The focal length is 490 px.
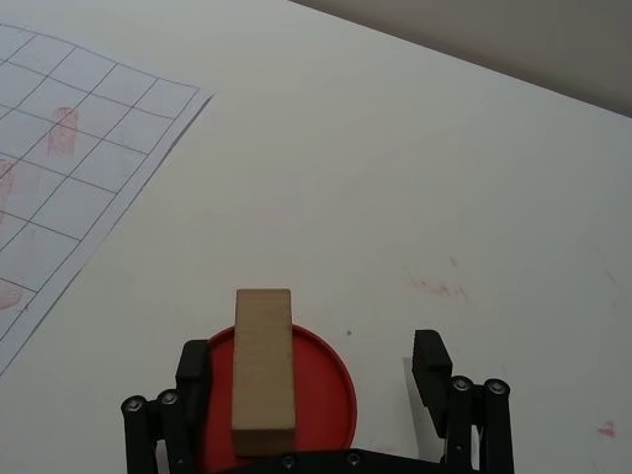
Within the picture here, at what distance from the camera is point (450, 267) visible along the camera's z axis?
232 millimetres

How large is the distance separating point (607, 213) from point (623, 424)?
108 mm

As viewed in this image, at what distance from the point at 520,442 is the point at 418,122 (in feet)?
0.553

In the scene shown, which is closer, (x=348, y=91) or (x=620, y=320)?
(x=620, y=320)

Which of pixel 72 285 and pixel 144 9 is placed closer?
pixel 72 285

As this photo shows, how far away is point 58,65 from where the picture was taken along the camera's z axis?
0.272 metres

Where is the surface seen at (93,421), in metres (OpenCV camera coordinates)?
(-0.084, 0.069, 0.179)

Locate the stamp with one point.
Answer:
(261, 376)

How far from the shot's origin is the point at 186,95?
270mm

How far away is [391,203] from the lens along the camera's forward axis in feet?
0.806

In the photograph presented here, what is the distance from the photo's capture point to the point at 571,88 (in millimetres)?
325

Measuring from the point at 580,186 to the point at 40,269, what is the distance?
0.273 metres

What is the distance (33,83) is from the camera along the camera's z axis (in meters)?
0.264

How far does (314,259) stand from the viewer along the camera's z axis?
0.737 ft

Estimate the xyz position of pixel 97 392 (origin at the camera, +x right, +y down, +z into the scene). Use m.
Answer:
(-0.084, 0.060, 0.184)

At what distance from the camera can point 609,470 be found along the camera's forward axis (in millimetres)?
192

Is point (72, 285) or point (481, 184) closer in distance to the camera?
point (72, 285)

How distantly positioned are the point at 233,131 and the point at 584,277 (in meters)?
0.193
